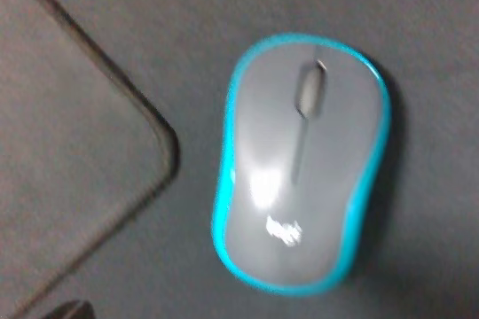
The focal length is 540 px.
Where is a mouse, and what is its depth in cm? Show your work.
Location: (306, 127)
Endpoints: (272, 292), (323, 37)
Size in the image = √((323 - 272)² + (292 - 37)²) = 260 px
Actual size ≈ 9.9 cm
Depth = focal length · actual size / size in the image = 540 · 9.9 / 260 = 20.6 cm
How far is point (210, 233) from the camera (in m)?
0.23
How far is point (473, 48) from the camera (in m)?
0.21
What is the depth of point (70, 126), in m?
0.23
